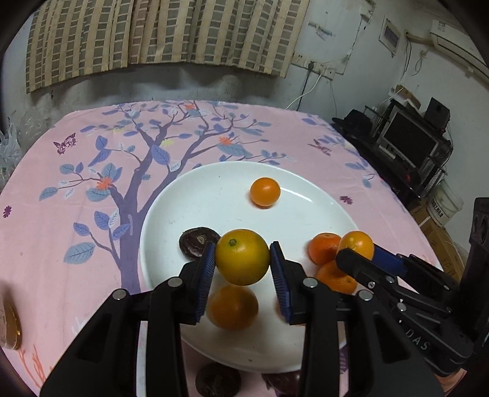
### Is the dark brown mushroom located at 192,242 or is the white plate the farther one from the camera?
the white plate

